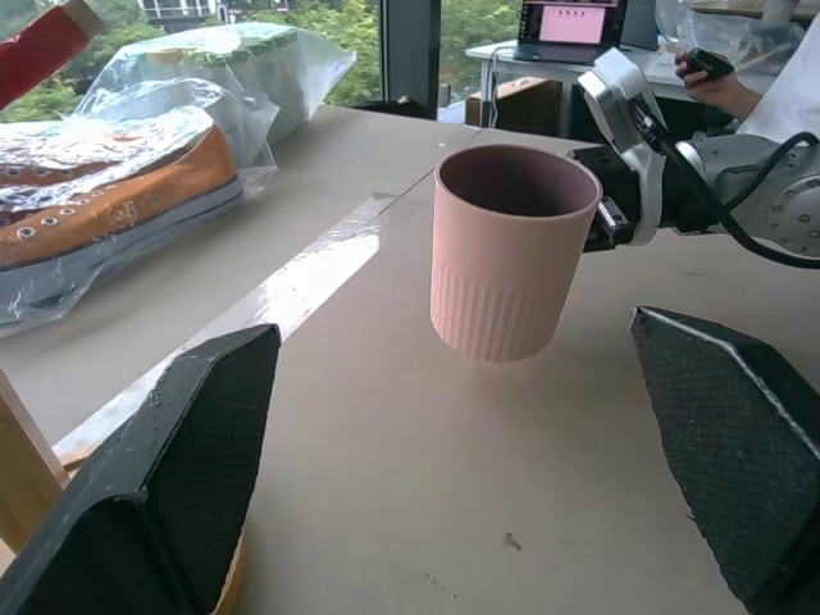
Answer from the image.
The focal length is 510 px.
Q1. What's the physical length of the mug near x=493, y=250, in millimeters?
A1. Around 123 mm, longest side.

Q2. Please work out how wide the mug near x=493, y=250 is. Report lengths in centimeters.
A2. It measures about 7.7 cm.

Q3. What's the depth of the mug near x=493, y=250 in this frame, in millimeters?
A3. Around 242 mm.

